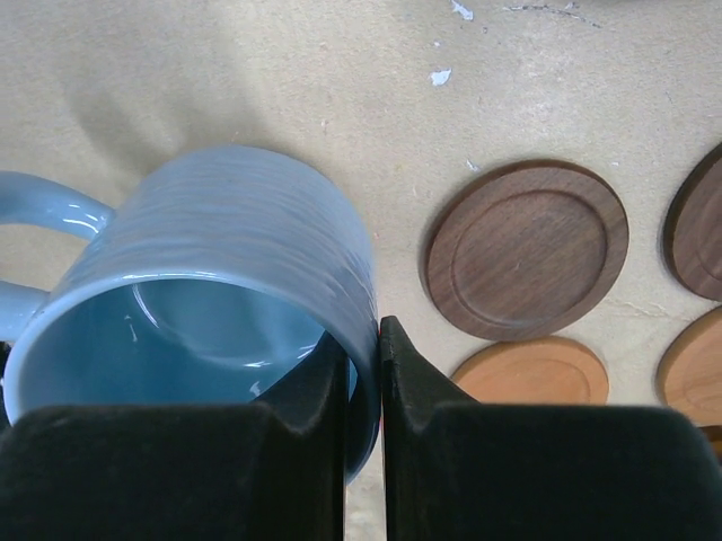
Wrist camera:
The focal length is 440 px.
Q: What's the camera depth reading for the spot at pixel column 194, row 20?
a. 5.9 inches
b. 9.6 inches
A: a
Q: Pick the farther one: the light blue cup at pixel column 227, row 247 or the spot at pixel column 318, row 132.
a. the spot at pixel column 318, row 132
b. the light blue cup at pixel column 227, row 247
A: a
Q: Who's closer to the camera, the spot at pixel column 51, row 278 or the spot at pixel column 108, row 54?
a. the spot at pixel column 108, row 54
b. the spot at pixel column 51, row 278
A: a
